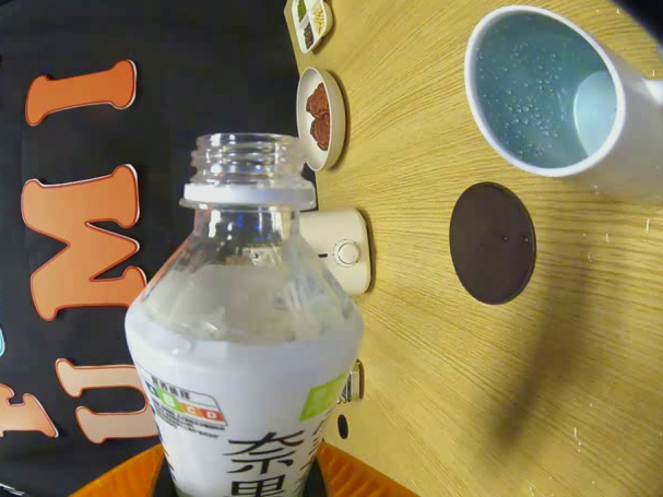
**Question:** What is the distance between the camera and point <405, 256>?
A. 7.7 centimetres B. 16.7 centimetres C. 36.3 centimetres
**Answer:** C

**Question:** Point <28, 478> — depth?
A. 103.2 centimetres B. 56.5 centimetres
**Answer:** B

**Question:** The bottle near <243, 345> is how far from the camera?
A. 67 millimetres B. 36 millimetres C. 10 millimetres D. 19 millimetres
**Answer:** A

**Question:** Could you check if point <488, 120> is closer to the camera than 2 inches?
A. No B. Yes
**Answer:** A

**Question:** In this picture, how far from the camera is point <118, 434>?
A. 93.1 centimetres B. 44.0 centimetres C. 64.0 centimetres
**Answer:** C

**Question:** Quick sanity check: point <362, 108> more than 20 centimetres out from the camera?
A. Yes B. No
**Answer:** A

